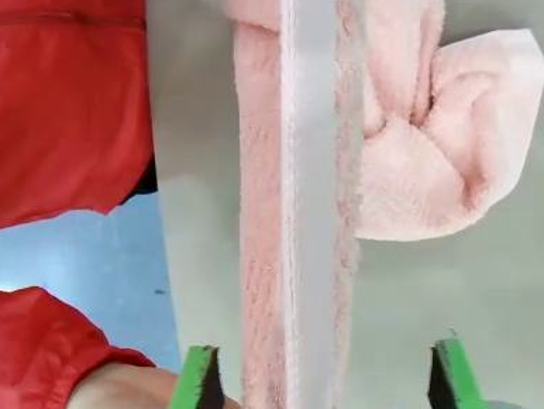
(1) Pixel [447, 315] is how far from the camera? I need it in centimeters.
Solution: 50.9 cm.
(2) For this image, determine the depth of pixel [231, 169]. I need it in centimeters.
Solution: 56.7 cm.
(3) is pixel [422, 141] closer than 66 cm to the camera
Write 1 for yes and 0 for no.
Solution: 1
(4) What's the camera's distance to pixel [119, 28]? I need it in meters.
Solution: 0.526 m.
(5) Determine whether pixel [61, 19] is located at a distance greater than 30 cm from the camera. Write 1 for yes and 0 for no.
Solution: 1
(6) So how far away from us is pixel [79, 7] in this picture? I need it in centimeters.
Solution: 46.1 cm.
